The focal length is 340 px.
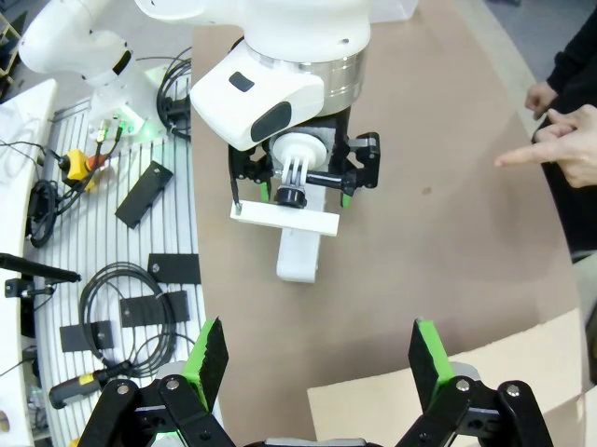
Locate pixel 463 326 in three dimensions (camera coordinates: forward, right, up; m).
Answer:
(0.432, 0.235, -0.134)

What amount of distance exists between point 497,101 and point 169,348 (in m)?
0.780

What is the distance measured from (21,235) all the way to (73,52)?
0.456 m

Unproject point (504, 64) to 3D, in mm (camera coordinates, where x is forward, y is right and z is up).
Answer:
(1571, 1221, 1000)

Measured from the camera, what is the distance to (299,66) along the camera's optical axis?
190 millimetres

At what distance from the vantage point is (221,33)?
0.619 meters

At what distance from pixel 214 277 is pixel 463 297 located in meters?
0.364

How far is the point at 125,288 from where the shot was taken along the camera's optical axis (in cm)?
63.5

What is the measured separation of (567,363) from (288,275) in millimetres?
375

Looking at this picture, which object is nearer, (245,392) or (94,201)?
(245,392)

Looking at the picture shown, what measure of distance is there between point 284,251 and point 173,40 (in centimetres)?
204.0

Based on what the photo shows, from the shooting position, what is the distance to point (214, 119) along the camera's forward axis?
20.4 cm

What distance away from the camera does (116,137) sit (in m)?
0.688

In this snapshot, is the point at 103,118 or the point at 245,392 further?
the point at 103,118

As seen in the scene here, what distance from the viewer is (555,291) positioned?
0.427 m

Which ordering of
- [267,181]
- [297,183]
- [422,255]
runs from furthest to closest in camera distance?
[422,255], [267,181], [297,183]

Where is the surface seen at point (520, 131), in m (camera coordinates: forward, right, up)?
(0.503, 0.404, 0.184)

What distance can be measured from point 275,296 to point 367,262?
0.450 feet

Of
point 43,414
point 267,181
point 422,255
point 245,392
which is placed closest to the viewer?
point 267,181

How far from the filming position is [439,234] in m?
0.470

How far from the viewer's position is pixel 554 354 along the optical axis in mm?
298

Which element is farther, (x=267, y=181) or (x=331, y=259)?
(x=331, y=259)

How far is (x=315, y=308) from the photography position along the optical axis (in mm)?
459
